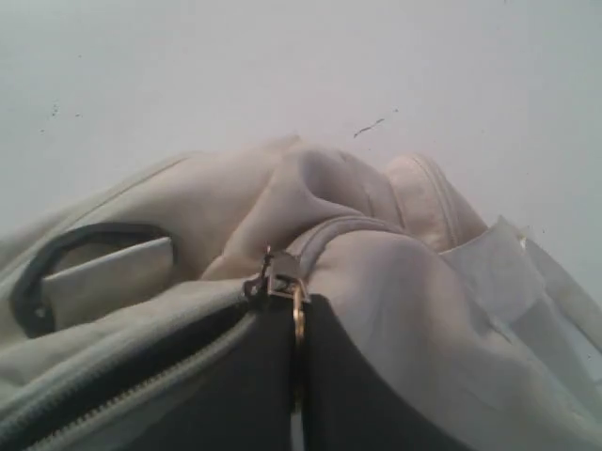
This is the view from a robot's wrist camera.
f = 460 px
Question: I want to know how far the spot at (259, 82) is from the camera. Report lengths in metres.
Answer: The camera is 0.367m from the spot at (259, 82).

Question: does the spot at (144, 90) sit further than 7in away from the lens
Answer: yes

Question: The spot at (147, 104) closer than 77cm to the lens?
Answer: yes

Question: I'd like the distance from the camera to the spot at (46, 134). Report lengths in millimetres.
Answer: About 333mm from the camera.

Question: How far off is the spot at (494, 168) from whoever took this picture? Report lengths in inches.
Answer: It's about 14.0in away.

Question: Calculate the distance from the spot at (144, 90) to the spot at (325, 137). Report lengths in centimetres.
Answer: 14.2cm or so.

